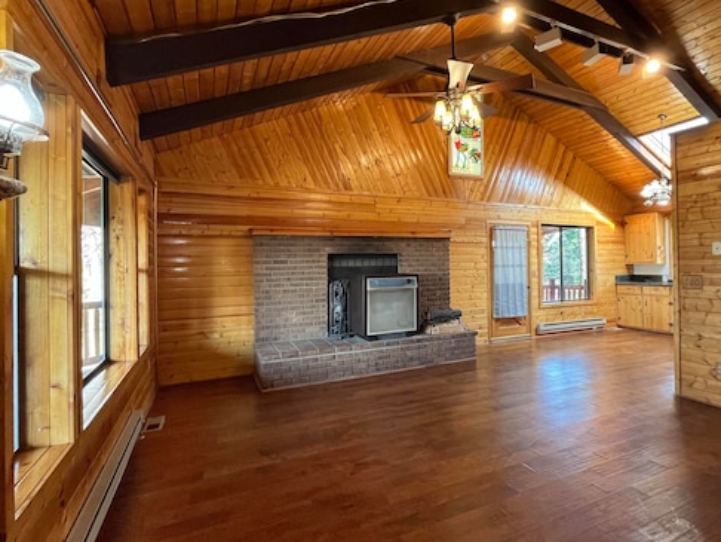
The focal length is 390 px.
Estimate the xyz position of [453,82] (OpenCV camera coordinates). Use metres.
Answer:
(0.90, -1.81, 3.63)

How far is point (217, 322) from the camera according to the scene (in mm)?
5312

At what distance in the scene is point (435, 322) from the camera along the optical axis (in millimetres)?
5880

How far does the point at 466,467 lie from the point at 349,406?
5.20 feet

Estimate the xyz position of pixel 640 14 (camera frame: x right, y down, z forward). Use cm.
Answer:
(310, -284, 397)

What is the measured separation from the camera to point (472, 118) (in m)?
3.63

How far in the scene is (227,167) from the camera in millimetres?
5252

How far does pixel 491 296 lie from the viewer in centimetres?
697

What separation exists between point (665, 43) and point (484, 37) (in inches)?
79.6

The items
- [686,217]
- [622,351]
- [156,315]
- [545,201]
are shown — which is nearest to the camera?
[686,217]

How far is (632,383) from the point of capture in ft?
14.5

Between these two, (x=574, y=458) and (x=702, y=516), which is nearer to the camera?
(x=702, y=516)

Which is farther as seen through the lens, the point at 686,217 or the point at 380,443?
the point at 686,217

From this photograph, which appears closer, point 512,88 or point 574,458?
point 574,458

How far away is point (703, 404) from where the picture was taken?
376 cm

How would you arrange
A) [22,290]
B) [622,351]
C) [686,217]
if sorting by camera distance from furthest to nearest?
[622,351]
[686,217]
[22,290]

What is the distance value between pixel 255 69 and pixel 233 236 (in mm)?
2424

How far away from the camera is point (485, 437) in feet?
10.6

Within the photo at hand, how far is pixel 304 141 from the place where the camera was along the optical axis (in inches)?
218

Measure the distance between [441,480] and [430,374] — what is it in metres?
2.51

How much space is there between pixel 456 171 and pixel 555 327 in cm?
375

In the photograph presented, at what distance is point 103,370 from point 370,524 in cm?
235

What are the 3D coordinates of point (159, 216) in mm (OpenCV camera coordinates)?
(-2409, -678, 5022)
